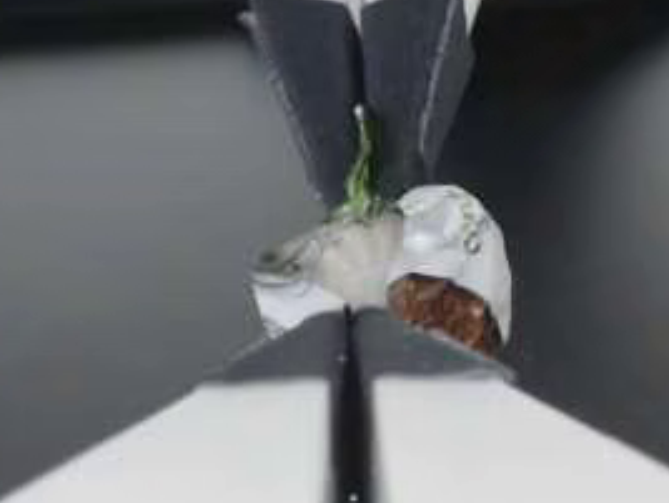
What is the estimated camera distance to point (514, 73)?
0.575 metres

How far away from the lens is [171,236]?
1.725 ft

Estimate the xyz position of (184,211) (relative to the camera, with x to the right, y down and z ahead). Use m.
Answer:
(-0.050, -0.013, 0.535)

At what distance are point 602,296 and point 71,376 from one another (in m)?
0.159

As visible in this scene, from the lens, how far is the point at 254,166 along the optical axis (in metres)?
0.550

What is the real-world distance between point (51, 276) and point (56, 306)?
16 millimetres

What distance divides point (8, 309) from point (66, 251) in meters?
0.031

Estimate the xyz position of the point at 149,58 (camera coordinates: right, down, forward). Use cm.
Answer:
(-7.1, -7.4, 61.8)

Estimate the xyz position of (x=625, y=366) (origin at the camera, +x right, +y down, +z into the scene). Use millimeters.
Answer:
(82, 32, 448)

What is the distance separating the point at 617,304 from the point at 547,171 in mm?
72

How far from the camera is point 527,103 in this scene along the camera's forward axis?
1.833 ft

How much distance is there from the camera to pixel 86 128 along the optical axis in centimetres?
58.5

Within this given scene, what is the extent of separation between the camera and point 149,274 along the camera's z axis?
51.2 cm

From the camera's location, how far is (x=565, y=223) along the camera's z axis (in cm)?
50.2

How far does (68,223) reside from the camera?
539 mm

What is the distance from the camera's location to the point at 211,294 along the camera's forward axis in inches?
19.64

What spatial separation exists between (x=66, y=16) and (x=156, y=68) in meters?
0.064

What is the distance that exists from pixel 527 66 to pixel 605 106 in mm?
39
